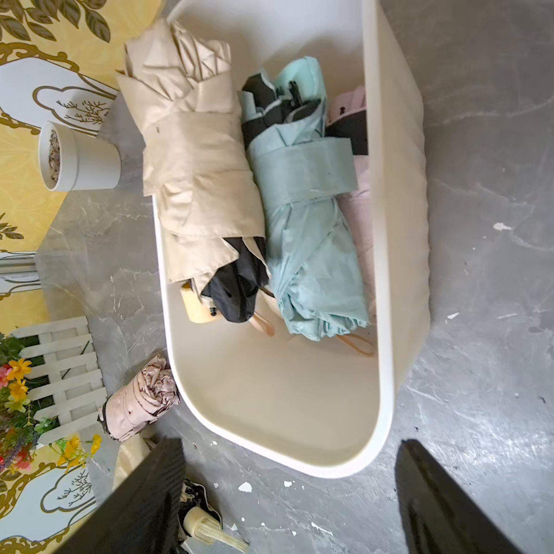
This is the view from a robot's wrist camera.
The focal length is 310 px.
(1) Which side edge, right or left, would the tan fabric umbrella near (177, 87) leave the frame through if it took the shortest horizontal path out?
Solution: Left
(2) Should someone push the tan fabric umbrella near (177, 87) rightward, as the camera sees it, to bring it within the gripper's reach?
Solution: Yes
